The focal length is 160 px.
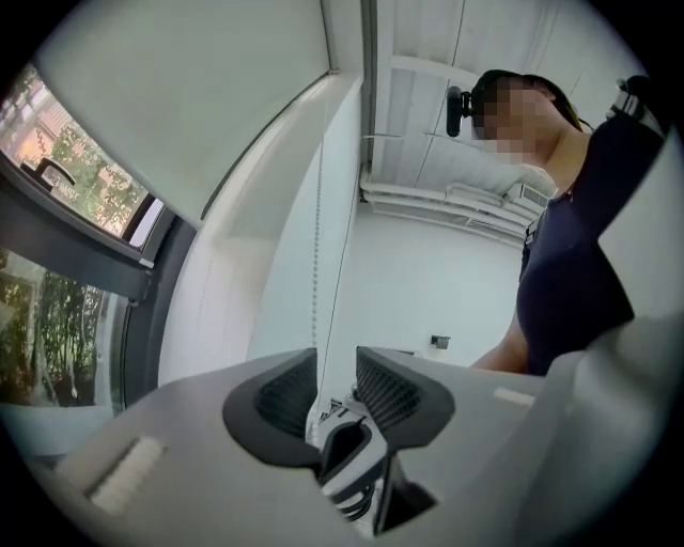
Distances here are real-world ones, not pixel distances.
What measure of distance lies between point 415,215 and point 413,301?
112.2 cm

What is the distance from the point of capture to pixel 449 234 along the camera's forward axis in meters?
1.943

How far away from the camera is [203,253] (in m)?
0.269

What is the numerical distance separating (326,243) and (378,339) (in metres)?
1.399

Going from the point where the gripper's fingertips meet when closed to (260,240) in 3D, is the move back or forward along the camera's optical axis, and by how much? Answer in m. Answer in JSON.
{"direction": "forward", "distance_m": 0.146}

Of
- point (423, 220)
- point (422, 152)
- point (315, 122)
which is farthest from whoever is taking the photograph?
point (423, 220)

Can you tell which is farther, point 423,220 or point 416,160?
point 423,220

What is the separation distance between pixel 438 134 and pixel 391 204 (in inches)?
39.25

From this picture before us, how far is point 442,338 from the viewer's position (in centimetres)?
147.3

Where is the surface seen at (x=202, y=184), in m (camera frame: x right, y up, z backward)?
(-0.324, 0.208, -0.289)

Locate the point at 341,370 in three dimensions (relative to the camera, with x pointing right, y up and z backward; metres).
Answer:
(0.031, -1.025, -1.514)

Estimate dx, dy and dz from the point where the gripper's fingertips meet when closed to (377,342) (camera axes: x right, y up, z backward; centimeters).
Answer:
(40.6, -70.1, -148.6)

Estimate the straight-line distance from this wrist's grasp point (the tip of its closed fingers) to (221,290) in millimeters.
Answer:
242

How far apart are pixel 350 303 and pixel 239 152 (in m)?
1.600

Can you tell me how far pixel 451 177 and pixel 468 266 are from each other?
1.153 metres

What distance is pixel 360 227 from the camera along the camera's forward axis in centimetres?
202.6

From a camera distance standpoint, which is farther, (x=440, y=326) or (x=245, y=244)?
(x=440, y=326)

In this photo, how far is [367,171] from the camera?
1680 millimetres

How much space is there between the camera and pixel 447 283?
174.2cm

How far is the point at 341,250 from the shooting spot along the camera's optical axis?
3.163 feet

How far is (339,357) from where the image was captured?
155.9 cm

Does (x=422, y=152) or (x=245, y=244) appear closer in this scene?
(x=245, y=244)

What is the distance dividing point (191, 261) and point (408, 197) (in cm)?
203.2

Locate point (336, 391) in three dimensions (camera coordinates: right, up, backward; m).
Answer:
(-0.024, -1.223, -1.413)

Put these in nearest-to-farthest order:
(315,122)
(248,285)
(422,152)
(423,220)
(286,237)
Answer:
1. (248,285)
2. (286,237)
3. (315,122)
4. (422,152)
5. (423,220)

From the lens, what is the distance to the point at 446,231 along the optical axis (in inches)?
77.14

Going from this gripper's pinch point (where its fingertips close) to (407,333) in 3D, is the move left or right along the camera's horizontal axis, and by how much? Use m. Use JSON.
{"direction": "right", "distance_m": 0.741}
